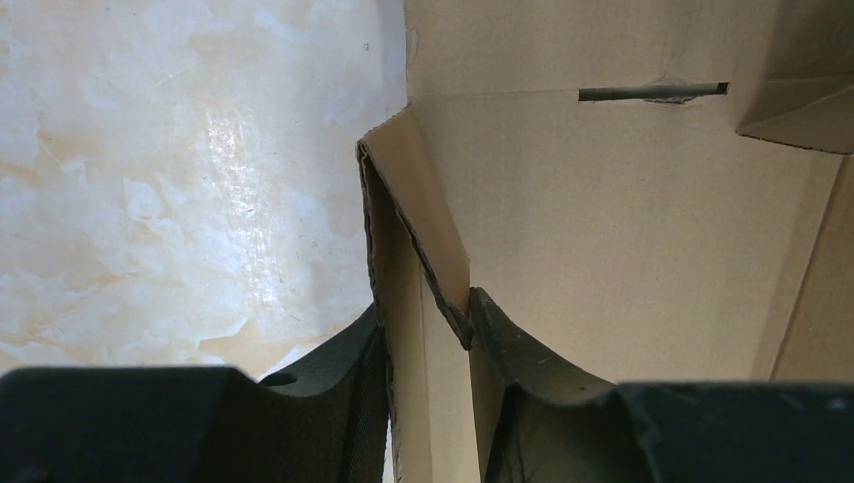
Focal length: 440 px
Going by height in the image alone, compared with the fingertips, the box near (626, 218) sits higher.
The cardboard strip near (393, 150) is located 0.052 meters from the end effector's fingertips.
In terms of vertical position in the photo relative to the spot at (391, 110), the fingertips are further down.
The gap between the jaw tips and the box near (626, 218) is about 0.092 meters.
